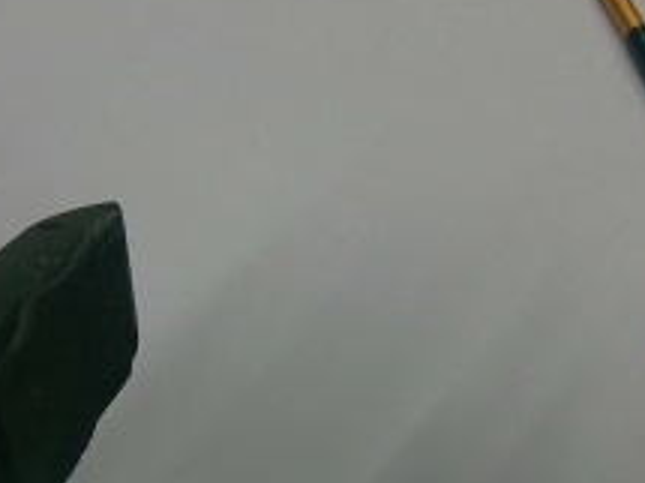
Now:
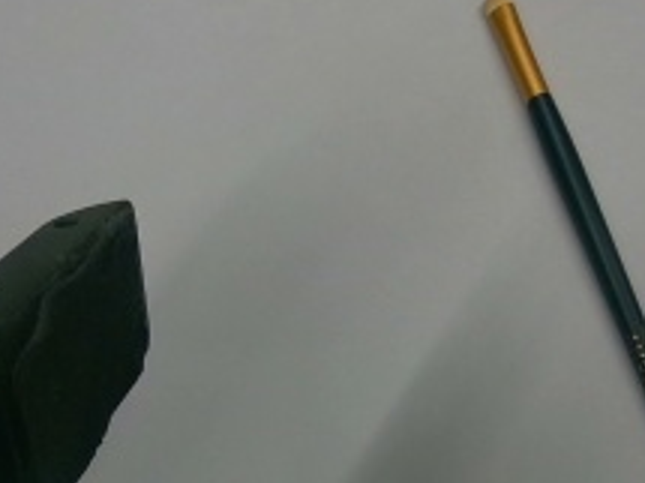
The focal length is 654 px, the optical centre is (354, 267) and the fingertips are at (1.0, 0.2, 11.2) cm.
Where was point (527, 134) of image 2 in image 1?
[627, 64]
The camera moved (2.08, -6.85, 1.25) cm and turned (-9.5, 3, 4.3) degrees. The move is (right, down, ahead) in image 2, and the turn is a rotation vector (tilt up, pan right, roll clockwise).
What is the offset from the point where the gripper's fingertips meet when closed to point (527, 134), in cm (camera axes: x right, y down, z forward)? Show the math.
Match in image 1: (627, 64)
Lens distortion: small
With the camera's turn undone = (627, 64) rotated by (9.5, -3, -4.3) degrees = (584, -77)
Shift in y = -77 - 134 = -211 px
Pixels from centre = -77 - 267 = -344 px
Depth = (focal length * move down - pixels from centre * move ahead) / shift = (654 * (-6.85) - (-344) * 1.25) / (-211) = (-4479.9 - (-430)) / (-211) = -4049.9 / (-211) = 19.2 cm
Right of the camera = (x - centre x) * depth / focal length = (527 - 354) * 19.2 / 654 = 5.1 cm
Down from the camera = (y - centre y) * depth / focal length = (134 - 267) * 19.2 / 654 = -3.9 cm
From the fingertips = (right, down, depth) - fingertips = (5.1, -3.9, 19.2) - (1.0, 0.2, 11.2) = (4.1, -4.1, 8.0) cm
Between the fingers? no
